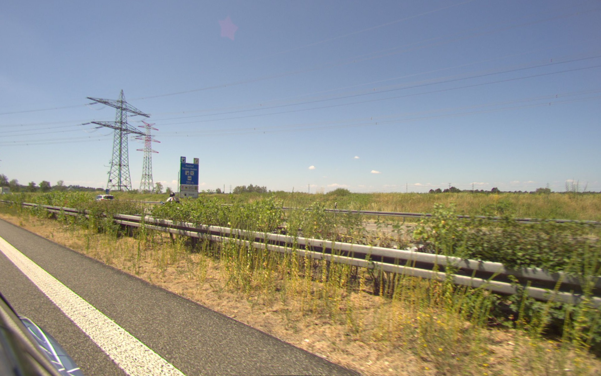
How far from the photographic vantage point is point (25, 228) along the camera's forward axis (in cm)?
1323

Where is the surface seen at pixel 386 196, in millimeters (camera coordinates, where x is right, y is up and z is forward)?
(8496, -855, 29302)

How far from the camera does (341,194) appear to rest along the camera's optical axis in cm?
3230

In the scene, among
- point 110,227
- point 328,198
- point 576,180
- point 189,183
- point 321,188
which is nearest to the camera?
point 110,227

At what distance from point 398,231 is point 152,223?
6.64 meters

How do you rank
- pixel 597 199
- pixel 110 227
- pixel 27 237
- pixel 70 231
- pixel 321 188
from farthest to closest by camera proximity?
pixel 321 188 > pixel 597 199 > pixel 70 231 > pixel 27 237 > pixel 110 227

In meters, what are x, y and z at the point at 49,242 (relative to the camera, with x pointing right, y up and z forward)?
(-7.33, -1.59, 9.30)

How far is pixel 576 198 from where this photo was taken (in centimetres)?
2057

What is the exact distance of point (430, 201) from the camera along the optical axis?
25824mm

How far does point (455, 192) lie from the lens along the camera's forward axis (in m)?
26.1

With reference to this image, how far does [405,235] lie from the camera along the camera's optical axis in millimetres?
4532

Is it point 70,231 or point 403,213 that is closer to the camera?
point 70,231

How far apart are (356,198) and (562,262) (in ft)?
89.8

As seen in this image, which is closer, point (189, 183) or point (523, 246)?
point (523, 246)

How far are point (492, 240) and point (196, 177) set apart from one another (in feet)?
158

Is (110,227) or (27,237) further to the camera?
(27,237)

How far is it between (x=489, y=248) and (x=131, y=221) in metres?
9.28

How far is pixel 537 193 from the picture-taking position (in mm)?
22578

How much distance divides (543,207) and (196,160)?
42.6 meters

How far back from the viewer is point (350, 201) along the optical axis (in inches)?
1176

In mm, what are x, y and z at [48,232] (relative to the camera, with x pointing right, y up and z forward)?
(-9287, -1679, 11710)

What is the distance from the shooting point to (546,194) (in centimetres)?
2233

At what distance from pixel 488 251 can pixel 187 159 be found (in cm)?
4726
